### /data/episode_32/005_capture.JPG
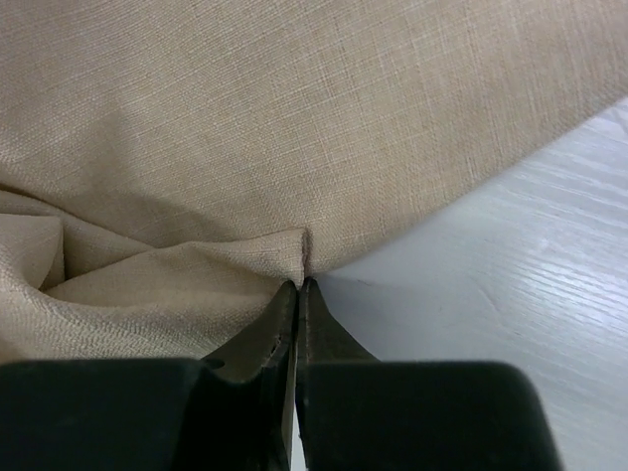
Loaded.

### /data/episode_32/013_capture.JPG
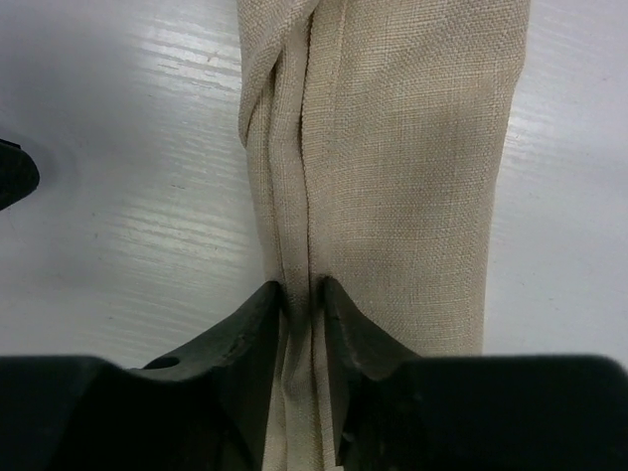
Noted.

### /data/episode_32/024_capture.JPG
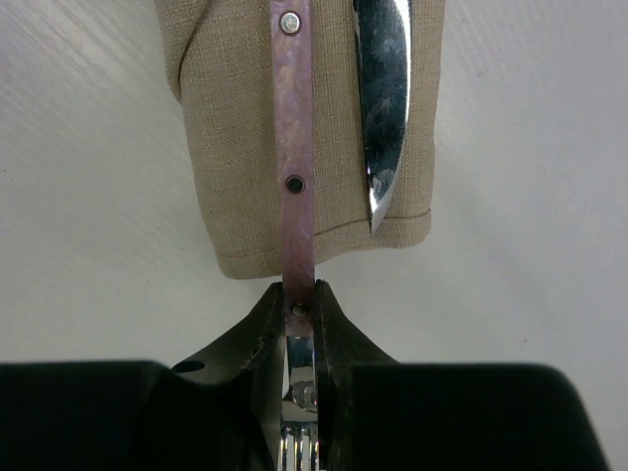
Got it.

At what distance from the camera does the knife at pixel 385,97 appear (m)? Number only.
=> 0.128
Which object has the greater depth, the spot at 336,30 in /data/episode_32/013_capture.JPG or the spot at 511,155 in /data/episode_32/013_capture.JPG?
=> spot at 511,155 in /data/episode_32/013_capture.JPG
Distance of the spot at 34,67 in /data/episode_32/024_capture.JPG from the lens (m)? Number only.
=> 0.128
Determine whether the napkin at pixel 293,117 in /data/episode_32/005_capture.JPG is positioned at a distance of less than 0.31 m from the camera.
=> Yes
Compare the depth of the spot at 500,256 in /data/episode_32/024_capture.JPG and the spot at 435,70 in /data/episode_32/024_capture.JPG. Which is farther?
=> spot at 500,256 in /data/episode_32/024_capture.JPG
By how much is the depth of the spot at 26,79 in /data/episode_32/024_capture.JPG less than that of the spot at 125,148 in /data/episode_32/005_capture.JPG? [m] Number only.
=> 0.023
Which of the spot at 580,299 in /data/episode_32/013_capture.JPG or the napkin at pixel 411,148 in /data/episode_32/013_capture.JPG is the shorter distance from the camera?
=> napkin at pixel 411,148 in /data/episode_32/013_capture.JPG
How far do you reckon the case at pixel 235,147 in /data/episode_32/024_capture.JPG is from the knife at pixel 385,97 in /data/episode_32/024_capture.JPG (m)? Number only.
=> 0.052
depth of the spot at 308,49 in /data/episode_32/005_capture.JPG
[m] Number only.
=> 0.123
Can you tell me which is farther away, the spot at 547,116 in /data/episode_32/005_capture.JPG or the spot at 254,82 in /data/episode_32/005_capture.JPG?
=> spot at 254,82 in /data/episode_32/005_capture.JPG
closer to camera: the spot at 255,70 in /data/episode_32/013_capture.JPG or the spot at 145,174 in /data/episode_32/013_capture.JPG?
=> spot at 255,70 in /data/episode_32/013_capture.JPG
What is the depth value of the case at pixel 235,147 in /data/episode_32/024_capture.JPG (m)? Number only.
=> 0.130
